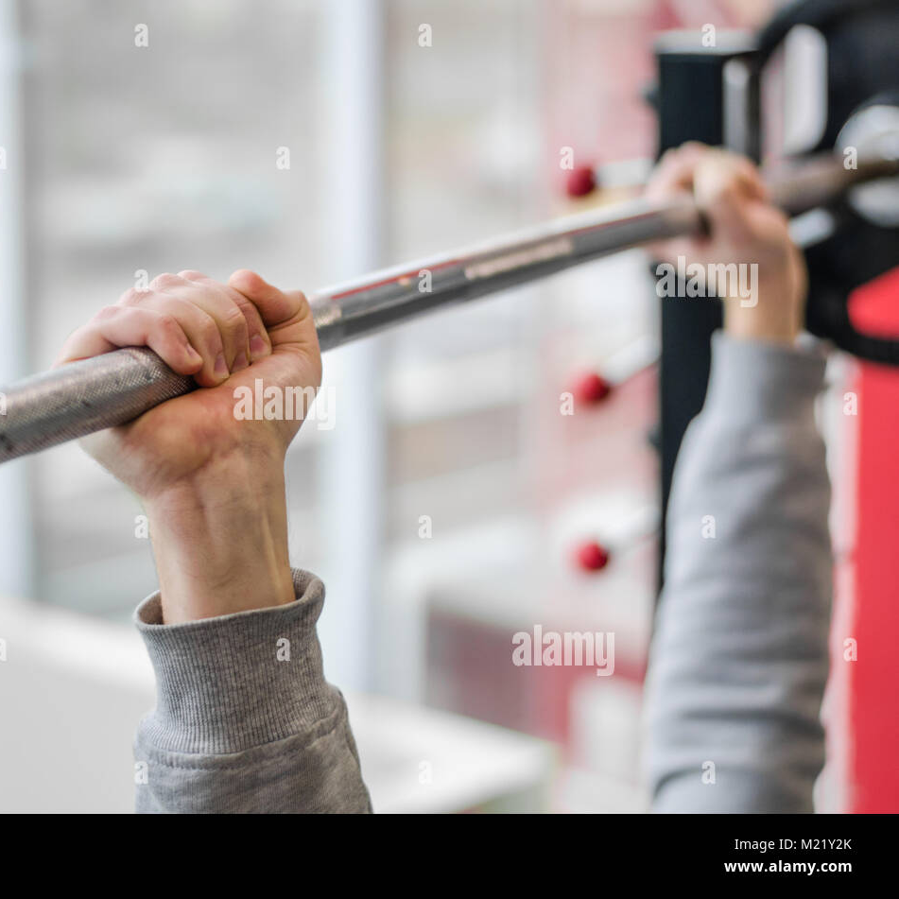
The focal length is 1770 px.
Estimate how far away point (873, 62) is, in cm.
137.7
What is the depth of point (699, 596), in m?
1.211
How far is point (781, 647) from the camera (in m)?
1.192
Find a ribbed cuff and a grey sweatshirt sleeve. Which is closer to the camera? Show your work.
Ribbed cuff: at (235, 674), depth ≈ 85.4 cm
Grey sweatshirt sleeve: at (746, 595), depth ≈ 119.8 cm
Compare the depths: 85.4 < 119.8
Closer to the camera: ribbed cuff
